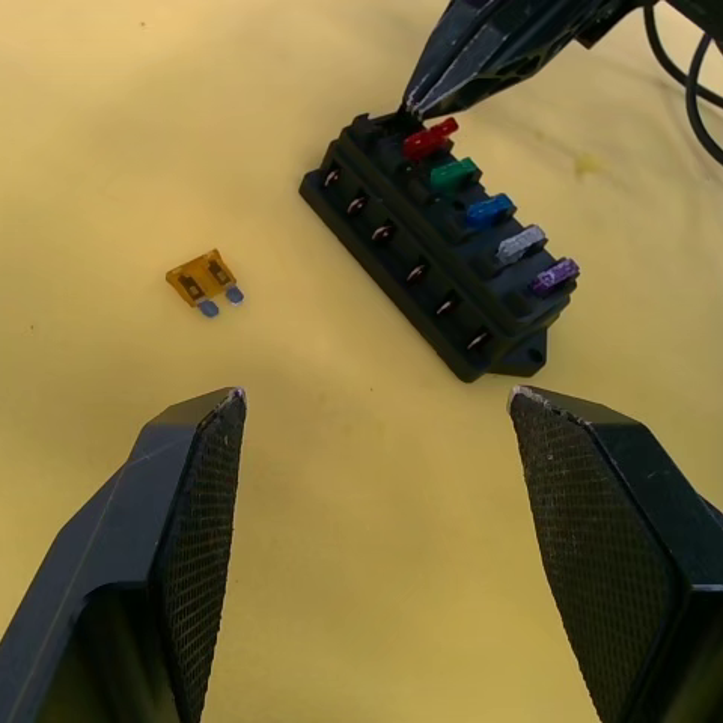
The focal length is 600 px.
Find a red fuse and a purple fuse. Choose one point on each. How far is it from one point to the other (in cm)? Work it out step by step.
Red fuse: at (430, 139), depth ≈ 18.6 cm
Purple fuse: at (552, 277), depth ≈ 17.7 cm
Offset across the image ≈ 5.7 cm
Depth offset = 18.6 - 17.7 = 0.9 cm
Total distance = sqrt(offset across the image^2 + depth offset^2) = sqrt(5.7^2 + 0.9^2) = 5.8 cm
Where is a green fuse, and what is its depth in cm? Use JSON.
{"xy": [452, 175], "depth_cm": 18.2}
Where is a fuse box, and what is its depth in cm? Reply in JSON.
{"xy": [436, 243], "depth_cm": 18.0}
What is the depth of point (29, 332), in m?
0.15
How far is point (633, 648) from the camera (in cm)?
6.4
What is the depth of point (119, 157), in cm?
18.1
